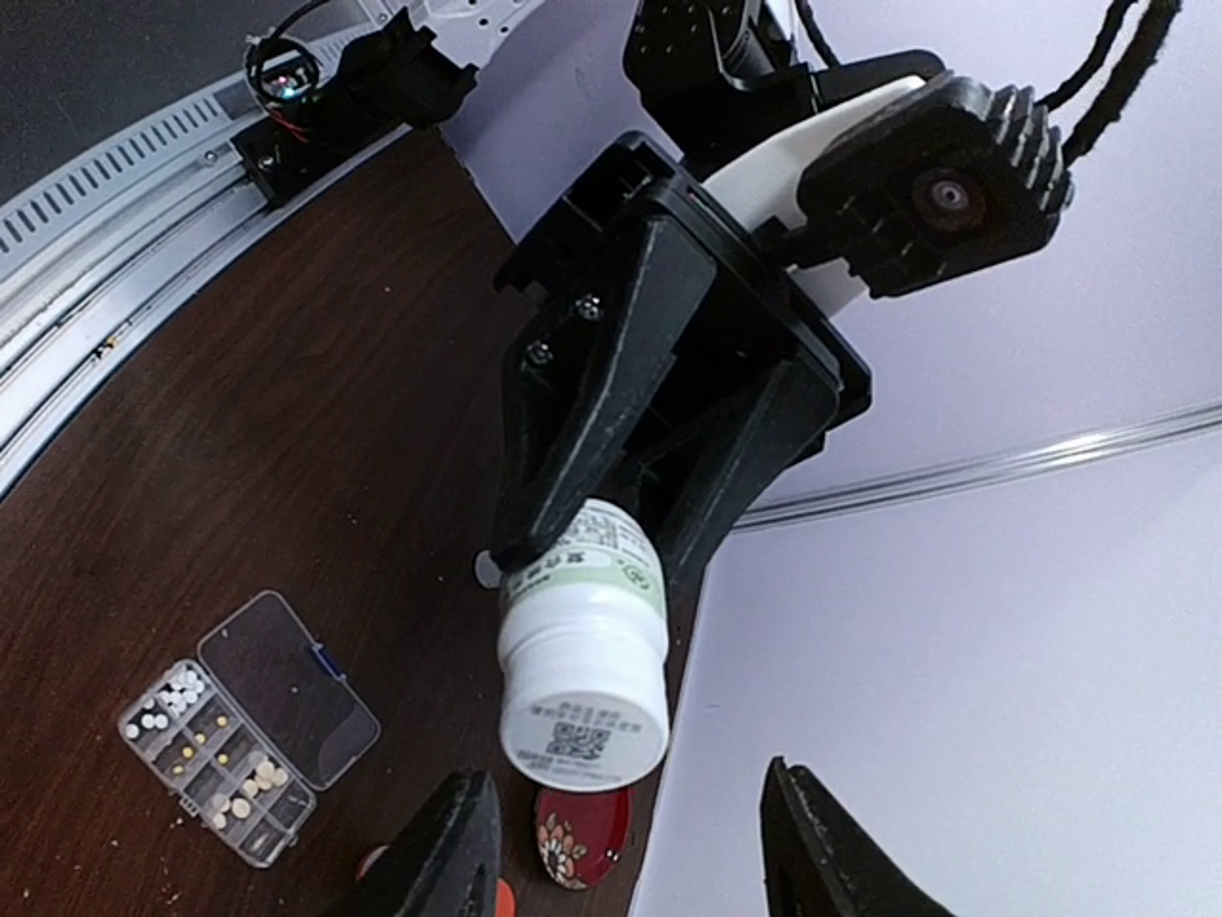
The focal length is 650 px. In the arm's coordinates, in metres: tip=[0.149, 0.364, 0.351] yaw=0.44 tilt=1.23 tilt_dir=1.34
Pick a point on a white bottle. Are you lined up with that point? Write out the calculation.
White bottle: pixel (583, 644)
Where the gripper would land if lowered straight down: (609, 798)
Gap right in the picture ≈ -0.013 m
Gap up in the picture ≈ 0.025 m
Picture right, in the arm's axes = (cos(yaw), sin(yaw)) = (cos(0.44), sin(0.44)) = (0.905, 0.426)
Picture up, in the arm's axes = (-sin(yaw), cos(yaw)) = (-0.426, 0.905)
Move = gap right × picture right + gap up × picture up = -0.013 × (0.905, 0.426) + 0.025 × (-0.426, 0.905) = (-0.022, 0.017) m
Target = tip + move = (0.149, 0.364) + (-0.022, 0.017) = (0.127, 0.381) m
Length of the move = √((-0.022)² + 0.017²) = 0.028 m
Lined up (within 0.02 m)? 0.028 ≥ 0.02, so no
